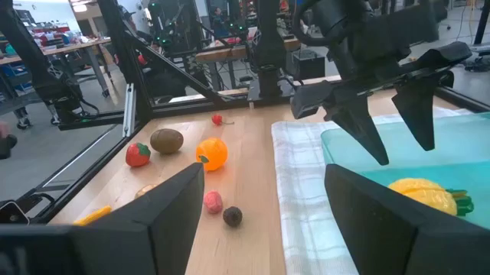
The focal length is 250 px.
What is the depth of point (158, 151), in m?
0.492
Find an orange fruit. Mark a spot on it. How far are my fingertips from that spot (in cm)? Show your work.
Where the fingertips would meet: at (268, 177), depth ≈ 10.9 cm
Orange fruit: at (211, 150), depth ≈ 40.0 cm
Ahead = object depth - fingertip depth = 40.0 - 10.9 = 29.1 cm
Right of the fingertips ≈ -6.2 cm
Down from the fingertips ≈ 0.5 cm
Total distance = sqrt(ahead^2 + right^2 + down^2) = sqrt(29.1^2 + (-6.2)^2 + 0.5^2) = 29.8 cm
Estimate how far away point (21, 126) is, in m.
3.581
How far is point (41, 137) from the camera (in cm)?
320.8
